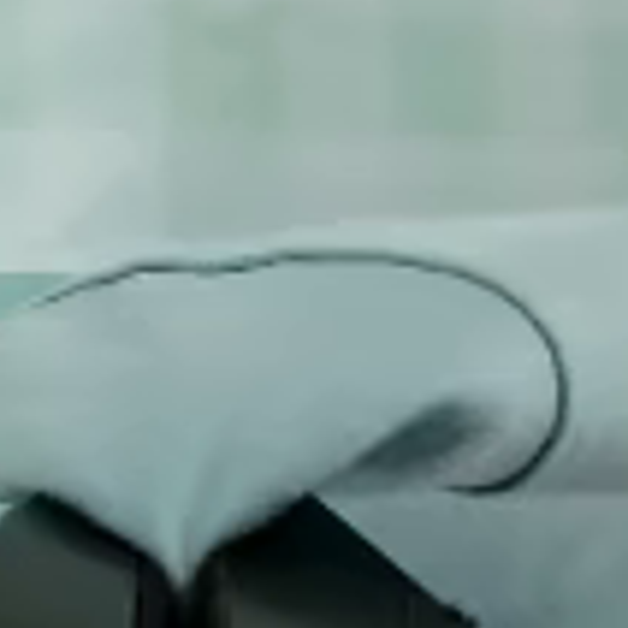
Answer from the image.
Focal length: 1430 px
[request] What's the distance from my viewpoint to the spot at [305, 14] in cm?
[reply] 42.0 centimeters
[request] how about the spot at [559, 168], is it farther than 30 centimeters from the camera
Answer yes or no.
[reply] Yes
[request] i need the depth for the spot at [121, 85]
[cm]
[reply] 38.8 centimeters
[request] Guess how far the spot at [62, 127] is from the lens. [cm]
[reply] 37.8 centimeters
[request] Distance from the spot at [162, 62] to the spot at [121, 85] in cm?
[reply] 1.5 centimeters
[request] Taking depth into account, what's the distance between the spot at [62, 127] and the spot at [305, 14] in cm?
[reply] 8.6 centimeters
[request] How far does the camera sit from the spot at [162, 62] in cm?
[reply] 39.5 centimeters
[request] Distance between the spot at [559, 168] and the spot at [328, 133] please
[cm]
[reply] 8.7 centimeters
